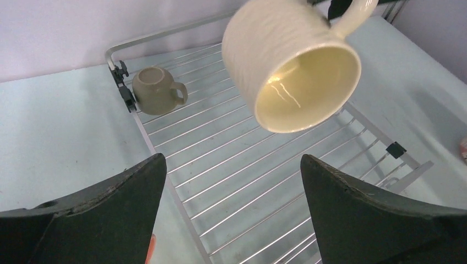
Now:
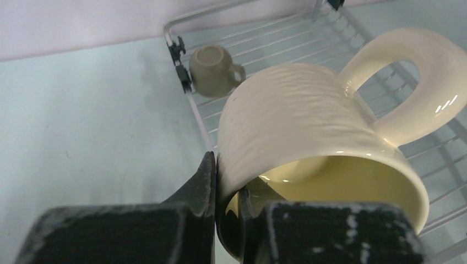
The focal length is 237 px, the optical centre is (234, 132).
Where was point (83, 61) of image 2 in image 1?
[16, 92]
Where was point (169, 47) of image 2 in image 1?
[112, 71]
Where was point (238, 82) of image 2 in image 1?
[180, 98]
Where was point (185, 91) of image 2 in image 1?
[130, 110]
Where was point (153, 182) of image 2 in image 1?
hidden
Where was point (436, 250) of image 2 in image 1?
hidden
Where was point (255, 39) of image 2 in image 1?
[196, 62]
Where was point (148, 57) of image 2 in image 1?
[90, 84]
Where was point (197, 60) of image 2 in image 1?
[139, 80]
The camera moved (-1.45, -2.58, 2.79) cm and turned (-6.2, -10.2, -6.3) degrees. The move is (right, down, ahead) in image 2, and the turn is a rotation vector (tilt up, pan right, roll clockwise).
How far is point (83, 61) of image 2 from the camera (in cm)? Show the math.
Same point in image 1: (16, 92)
Lens distortion: small
With the camera's turn undone = (16, 92) rotated by (6.2, 10.2, 6.3) degrees = (85, 53)
Parallax in y = 53 - 61 = -8 px, too small to triangulate
Depth: about 46.1 cm
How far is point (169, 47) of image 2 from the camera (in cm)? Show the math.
Same point in image 1: (112, 71)
Lens distortion: small
With the camera's turn undone = (112, 71) rotated by (6.2, 10.2, 6.3) degrees = (166, 38)
Parallax in y = 38 - 47 = -9 px, too small to triangulate
Depth: about 35.8 cm
